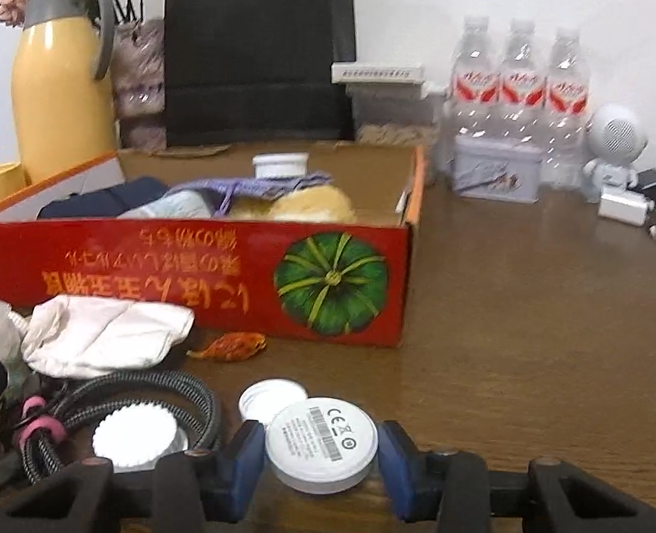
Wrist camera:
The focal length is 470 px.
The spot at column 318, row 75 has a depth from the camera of 544 millimetres.
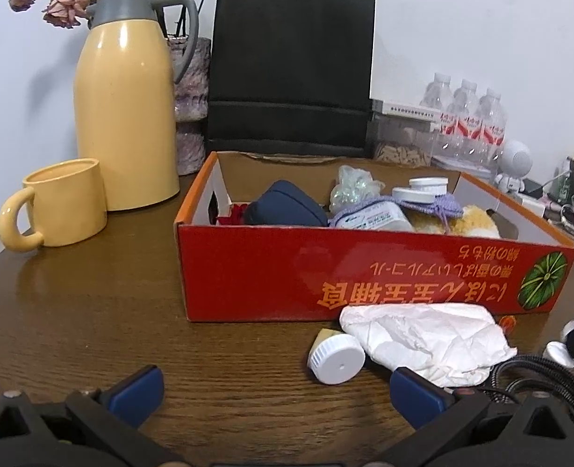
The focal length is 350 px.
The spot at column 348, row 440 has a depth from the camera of 146 millimetres.
